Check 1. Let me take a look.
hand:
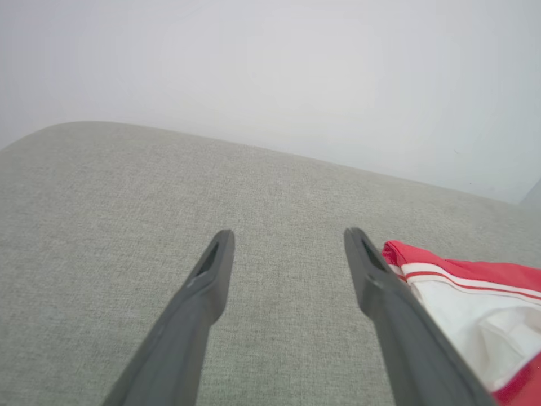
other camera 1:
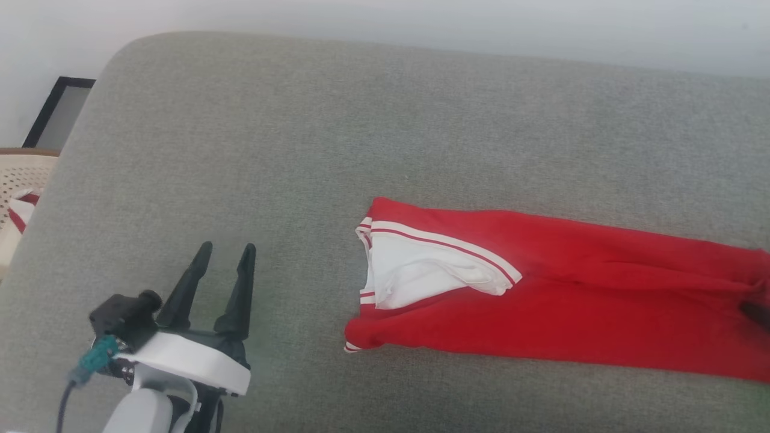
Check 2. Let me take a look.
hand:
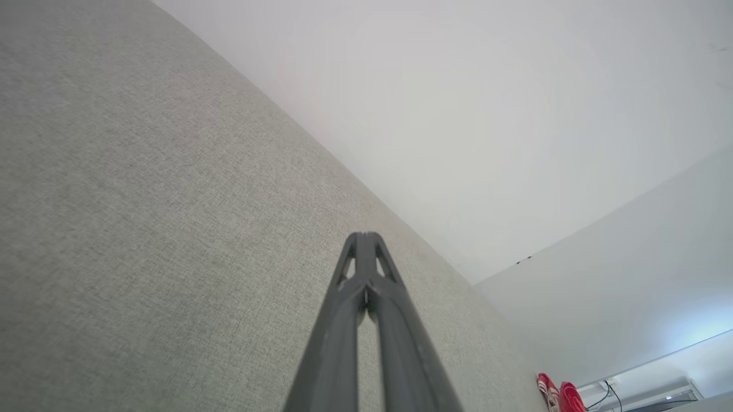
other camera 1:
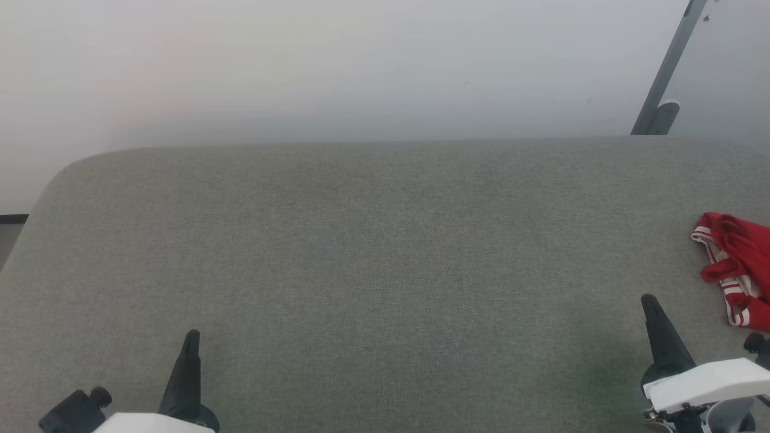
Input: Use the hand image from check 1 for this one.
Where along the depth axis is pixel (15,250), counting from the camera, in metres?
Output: approximately 0.215 m
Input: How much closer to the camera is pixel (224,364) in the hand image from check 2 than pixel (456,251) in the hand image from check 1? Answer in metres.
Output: 0.121 m
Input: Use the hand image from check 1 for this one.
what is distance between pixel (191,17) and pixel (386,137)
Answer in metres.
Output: approximately 0.448 m
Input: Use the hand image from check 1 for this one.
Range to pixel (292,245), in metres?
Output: approximately 0.254 m
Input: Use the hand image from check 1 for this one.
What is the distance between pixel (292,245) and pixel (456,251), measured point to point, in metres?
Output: approximately 0.184 m
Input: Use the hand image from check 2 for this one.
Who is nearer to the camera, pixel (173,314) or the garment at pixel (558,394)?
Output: pixel (173,314)
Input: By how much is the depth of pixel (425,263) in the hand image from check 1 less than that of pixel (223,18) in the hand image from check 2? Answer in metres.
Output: 0.290 m
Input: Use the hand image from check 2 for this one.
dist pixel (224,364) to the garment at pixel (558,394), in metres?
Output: approximately 0.618 m
